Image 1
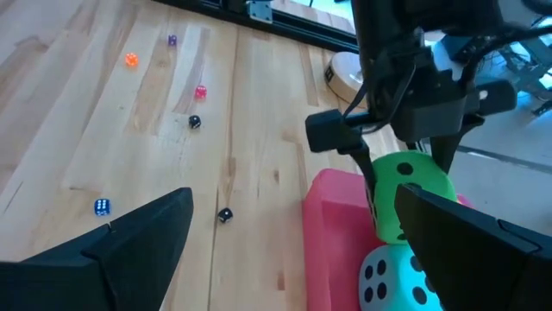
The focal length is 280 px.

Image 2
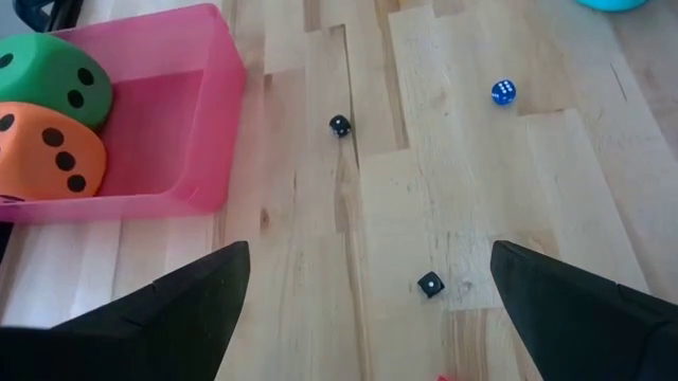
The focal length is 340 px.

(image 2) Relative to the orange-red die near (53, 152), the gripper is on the right.
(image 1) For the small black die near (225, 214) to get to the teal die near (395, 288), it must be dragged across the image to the right.
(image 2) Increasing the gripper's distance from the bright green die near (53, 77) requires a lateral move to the right.
